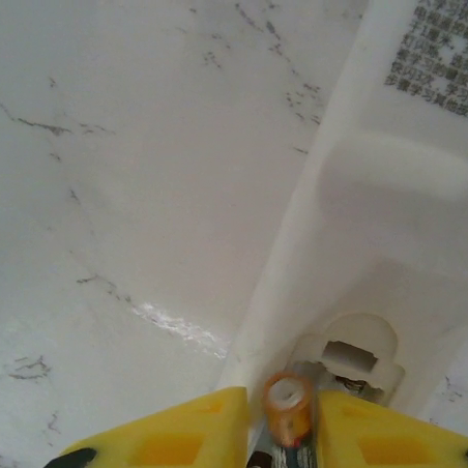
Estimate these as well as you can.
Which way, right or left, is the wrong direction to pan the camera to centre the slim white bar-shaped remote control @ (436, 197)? left
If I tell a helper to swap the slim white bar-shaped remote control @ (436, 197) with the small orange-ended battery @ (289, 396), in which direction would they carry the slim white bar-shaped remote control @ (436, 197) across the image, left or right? left
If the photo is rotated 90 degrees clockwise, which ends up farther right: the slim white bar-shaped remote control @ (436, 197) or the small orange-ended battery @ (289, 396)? the slim white bar-shaped remote control
